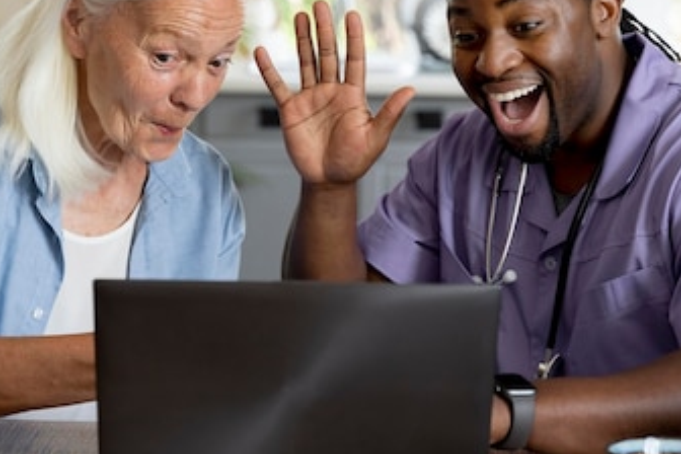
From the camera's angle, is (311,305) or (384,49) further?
(384,49)

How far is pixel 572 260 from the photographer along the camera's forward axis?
6.82ft

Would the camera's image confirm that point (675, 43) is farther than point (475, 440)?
Yes

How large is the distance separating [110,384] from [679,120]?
2.72 ft

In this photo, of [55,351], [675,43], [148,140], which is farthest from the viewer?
[675,43]

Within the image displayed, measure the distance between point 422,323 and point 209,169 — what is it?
860mm

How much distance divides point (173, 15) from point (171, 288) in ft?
2.16

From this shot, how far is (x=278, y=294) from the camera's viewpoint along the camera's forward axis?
4.83 ft

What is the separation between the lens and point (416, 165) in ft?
7.70

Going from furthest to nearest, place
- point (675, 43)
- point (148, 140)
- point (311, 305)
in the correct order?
1. point (675, 43)
2. point (148, 140)
3. point (311, 305)

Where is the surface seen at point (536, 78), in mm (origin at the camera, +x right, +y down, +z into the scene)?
(226, -173, 2037)

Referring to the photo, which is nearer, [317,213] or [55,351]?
[55,351]

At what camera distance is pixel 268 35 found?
5214mm

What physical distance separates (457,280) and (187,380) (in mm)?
808

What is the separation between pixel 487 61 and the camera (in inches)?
79.4

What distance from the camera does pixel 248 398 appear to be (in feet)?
4.89

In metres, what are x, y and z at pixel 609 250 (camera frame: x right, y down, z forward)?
(0.31, 0.03, 2.03)

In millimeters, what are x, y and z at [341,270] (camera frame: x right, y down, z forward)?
(1, 56, 2232)

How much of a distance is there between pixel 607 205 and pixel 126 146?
1.90 ft

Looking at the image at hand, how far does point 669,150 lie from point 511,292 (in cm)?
28

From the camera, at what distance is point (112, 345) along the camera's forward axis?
148cm

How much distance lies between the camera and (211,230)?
225cm

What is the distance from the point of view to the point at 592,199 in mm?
2061
